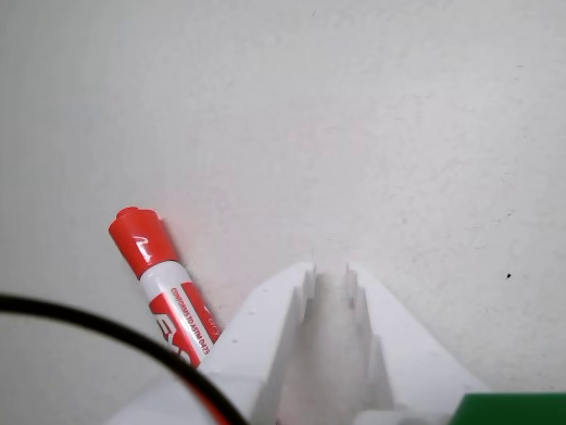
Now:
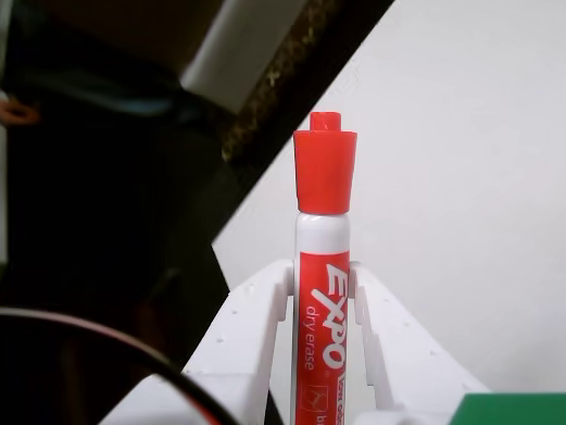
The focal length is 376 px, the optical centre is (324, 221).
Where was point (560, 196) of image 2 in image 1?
[286, 89]
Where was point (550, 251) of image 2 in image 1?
[265, 176]
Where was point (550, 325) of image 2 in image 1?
[252, 288]
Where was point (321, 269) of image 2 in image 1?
moved
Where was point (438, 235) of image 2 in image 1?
[127, 144]
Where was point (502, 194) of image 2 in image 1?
[215, 81]
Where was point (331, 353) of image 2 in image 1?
moved
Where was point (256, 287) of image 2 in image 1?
on the gripper
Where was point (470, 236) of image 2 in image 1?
[169, 148]
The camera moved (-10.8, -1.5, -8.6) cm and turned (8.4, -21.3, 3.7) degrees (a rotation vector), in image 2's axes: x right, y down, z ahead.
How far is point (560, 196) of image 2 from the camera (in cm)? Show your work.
In image 1: (286, 89)
Lens distortion: small
Corrected for the turn = (286, 89) rotated by (-8.4, 21.3, -3.7) degrees = (421, 144)
Shift in x = 421 - 560 = -139 px
Pixels from centre = 421 - 324 = 97 px
Depth = (focal length * move right - pixels from centre * move ahead) / shift = (376 * (-10.8) - 97 * (-8.6)) / (-139) = (-4060.8 - (-834.2)) / (-139) = -3226.6 / (-139) = 23.2 cm
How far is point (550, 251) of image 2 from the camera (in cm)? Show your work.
In image 1: (265, 176)
Lens distortion: small
Corrected for the turn = (265, 176) rotated by (-8.4, 21.3, -3.7) degrees = (406, 231)
Shift in x = 406 - 550 = -144 px
Pixels from centre = 406 - 324 = 82 px
Depth = (focal length * move right - pixels from centre * move ahead) / shift = (376 * (-10.8) - 82 * (-8.6)) / (-144) = (-4060.8 - (-705.2)) / (-144) = -3355.6 / (-144) = 23.3 cm
